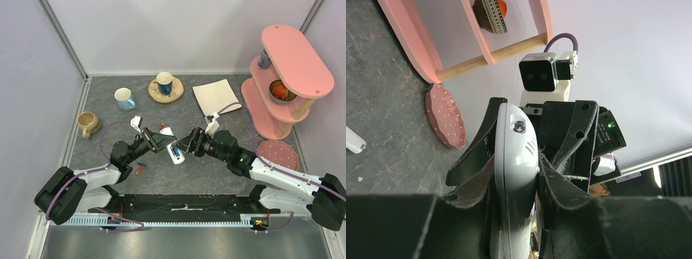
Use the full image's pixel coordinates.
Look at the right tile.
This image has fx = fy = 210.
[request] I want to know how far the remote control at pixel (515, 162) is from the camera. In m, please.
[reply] 0.087 m.
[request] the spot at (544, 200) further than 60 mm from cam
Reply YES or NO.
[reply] YES.
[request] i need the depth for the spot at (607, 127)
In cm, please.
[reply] 27.6 cm.
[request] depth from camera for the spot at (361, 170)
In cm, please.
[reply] 29.0 cm.
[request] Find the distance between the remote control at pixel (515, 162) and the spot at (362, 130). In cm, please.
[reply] 32.6 cm.
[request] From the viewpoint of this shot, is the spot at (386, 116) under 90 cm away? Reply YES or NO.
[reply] YES.
